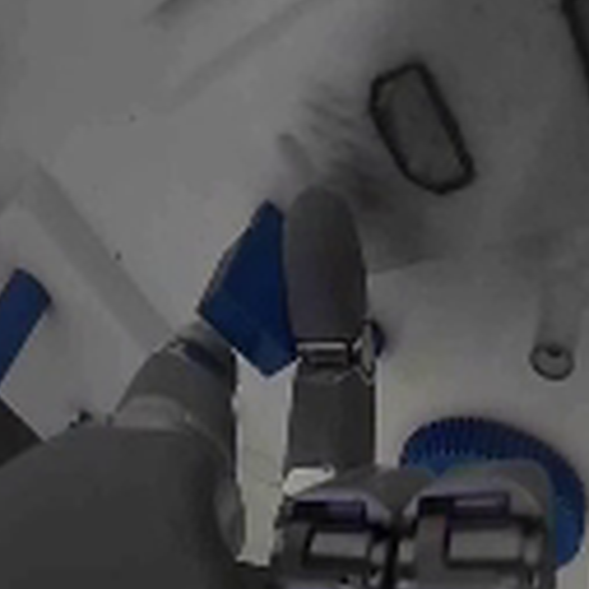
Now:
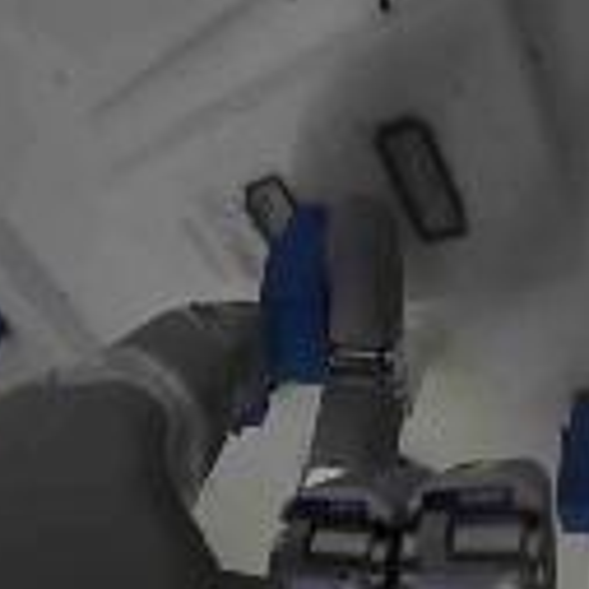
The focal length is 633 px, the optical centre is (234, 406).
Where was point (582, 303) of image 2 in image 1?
out of view
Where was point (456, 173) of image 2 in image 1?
out of view
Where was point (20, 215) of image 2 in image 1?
[66, 160]
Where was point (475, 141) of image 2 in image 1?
out of view
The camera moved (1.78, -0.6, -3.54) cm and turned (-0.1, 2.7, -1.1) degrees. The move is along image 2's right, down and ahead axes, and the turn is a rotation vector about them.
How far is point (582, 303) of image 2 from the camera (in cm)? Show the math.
In image 1: out of view, so can't triangulate
Depth ≈ 12.6 cm
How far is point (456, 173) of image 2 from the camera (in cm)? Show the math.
In image 1: out of view, so can't triangulate
Depth ≈ 11.2 cm
